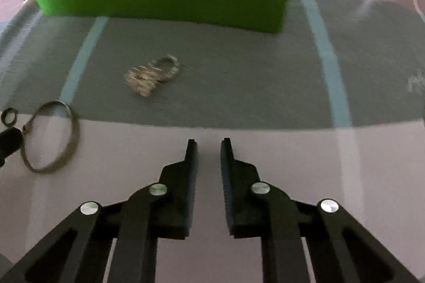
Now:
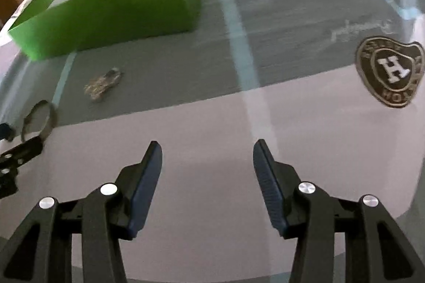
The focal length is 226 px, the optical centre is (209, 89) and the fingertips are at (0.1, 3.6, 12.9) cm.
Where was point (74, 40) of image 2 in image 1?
[109, 2]
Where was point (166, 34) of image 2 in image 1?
[239, 27]
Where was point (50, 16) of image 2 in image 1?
out of view
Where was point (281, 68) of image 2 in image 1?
[370, 110]
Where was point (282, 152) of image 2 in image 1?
[365, 205]
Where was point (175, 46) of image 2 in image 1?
[256, 49]
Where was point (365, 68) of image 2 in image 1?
out of view
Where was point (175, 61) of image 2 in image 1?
[257, 69]
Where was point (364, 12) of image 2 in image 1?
out of view
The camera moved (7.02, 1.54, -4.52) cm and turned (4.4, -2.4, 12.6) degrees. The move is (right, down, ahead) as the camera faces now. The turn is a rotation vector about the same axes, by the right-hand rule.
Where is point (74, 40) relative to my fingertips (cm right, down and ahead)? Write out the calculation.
Match in image 1: (109, 2)
Lens distortion: too large to triangulate
Depth by eye ≈ 23.8 cm
Right of the camera ≈ -16.6 cm
Down from the camera ≈ -6.0 cm
From the fingertips = (right, down, depth) − fingertips = (-16.6, -6.0, 23.8) − (0.1, 3.6, 12.9) = (-16.7, -9.6, 10.9) cm
Is that point where the fingertips would close? no
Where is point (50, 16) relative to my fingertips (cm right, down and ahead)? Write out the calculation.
Match in image 1: out of view, so can't triangulate
Depth by eye ≈ 20.3 cm
Right of the camera ≈ -18.4 cm
Down from the camera ≈ -8.4 cm
From the fingertips = (right, down, depth) − fingertips = (-18.4, -8.4, 20.3) − (0.1, 3.6, 12.9) = (-18.5, -12.0, 7.4) cm
Is that point where the fingertips would close? no
